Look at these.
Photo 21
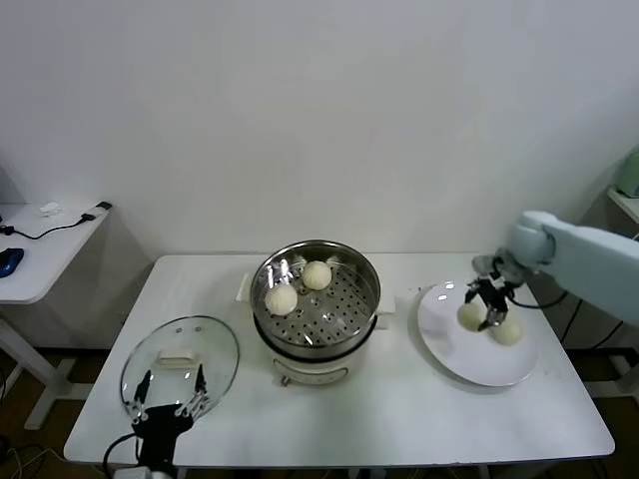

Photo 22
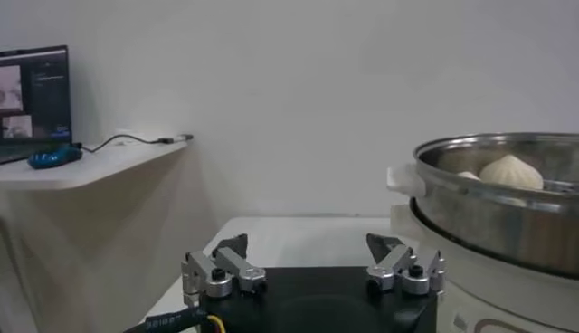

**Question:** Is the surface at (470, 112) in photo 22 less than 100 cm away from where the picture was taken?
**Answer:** Yes.

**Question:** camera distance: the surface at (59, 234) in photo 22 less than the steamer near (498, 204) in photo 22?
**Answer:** No.

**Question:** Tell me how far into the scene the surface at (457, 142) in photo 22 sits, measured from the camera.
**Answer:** 45.3 cm.

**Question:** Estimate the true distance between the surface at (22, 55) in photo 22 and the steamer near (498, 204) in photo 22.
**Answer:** 110.8 cm.

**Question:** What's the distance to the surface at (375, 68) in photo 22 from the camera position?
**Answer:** 63.5 cm.

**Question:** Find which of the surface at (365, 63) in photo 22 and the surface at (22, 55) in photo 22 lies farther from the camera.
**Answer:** The surface at (22, 55) in photo 22.

